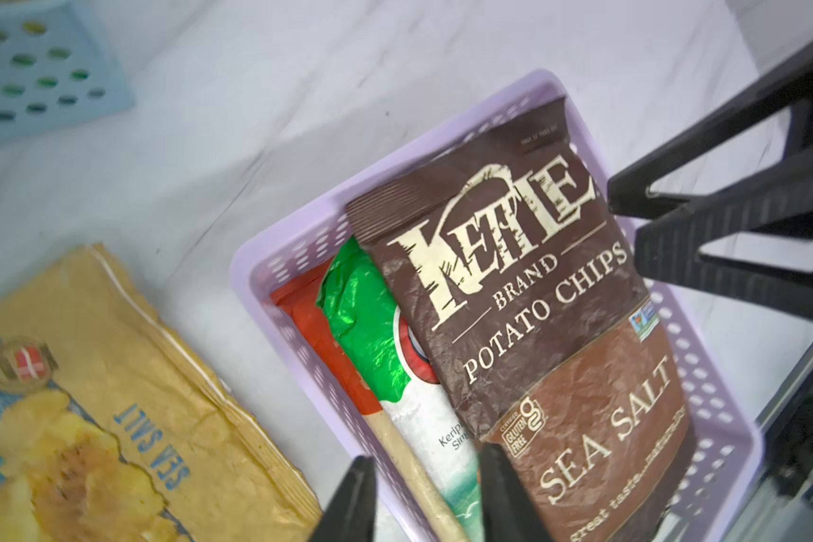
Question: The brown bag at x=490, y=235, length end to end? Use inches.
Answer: 10.7 inches

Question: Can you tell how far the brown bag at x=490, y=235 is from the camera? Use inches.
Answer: 7.6 inches

